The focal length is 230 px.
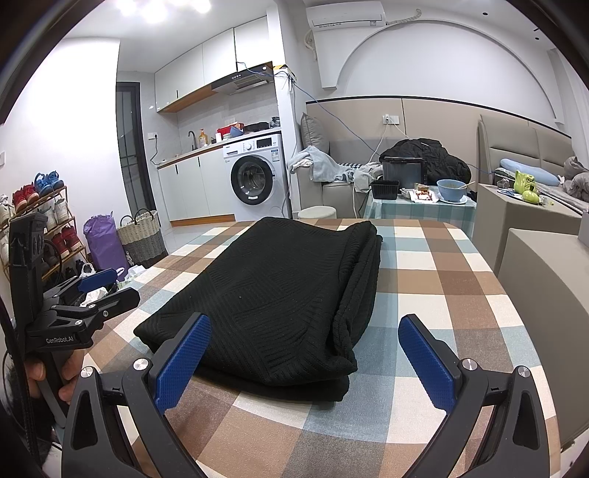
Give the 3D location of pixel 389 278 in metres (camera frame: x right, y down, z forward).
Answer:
(0.128, 0.038, 0.320)

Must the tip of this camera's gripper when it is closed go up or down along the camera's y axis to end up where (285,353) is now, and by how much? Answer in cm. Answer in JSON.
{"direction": "down", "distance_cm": 5.2}

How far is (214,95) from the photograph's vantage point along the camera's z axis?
256.6 cm

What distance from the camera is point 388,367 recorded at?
19.2 centimetres

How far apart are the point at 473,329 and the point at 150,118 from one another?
388.1 centimetres

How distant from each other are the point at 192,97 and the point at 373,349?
3.58 m

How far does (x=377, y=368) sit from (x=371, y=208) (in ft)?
3.70

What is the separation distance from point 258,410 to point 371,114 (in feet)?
9.68

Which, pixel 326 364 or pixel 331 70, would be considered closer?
pixel 326 364

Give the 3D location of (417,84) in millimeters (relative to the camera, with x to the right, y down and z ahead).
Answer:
(1412, -2103, 1950)

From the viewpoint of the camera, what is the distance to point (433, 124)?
2.14 m

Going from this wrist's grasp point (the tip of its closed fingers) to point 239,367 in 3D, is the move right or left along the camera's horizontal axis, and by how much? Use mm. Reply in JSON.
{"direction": "left", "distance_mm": 60}

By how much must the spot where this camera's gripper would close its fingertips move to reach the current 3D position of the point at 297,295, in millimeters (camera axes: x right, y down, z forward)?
(-8, 14, 134)

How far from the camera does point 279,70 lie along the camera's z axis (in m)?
1.78

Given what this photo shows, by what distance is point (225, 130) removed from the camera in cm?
248.6

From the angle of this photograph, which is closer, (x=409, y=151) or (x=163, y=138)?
(x=409, y=151)

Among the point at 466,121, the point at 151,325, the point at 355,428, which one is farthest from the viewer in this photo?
the point at 466,121

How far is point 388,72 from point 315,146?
4.827 ft

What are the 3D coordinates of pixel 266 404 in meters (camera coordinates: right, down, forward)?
(-0.035, 0.141, 0.174)

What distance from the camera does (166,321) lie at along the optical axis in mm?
232

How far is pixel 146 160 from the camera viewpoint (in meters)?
2.52

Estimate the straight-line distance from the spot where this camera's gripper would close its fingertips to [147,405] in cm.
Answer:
9.8

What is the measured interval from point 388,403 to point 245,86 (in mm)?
3391

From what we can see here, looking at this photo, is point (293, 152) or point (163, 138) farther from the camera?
point (163, 138)

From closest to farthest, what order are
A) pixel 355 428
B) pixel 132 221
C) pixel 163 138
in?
1. pixel 355 428
2. pixel 132 221
3. pixel 163 138

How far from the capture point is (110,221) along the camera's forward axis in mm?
1347

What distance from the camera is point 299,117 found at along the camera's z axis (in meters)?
2.14
